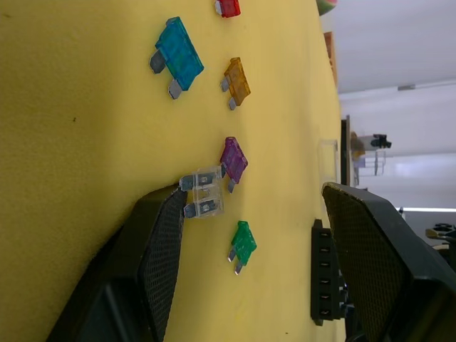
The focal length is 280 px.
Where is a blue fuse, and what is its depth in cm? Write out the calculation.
Pixel: (176, 53)
Edge pixels: (161, 34), (188, 88)
Size in the image = sqrt((188 - 161)**2 + (88 - 34)**2) = 60 px
True size ~ 1.9 cm
Depth = focal length * true size / size in the image = 280 * 1.9 / 60 = 8.9 cm
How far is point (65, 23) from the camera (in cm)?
6.2
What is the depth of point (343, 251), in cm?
8.3
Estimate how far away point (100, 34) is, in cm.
6.9
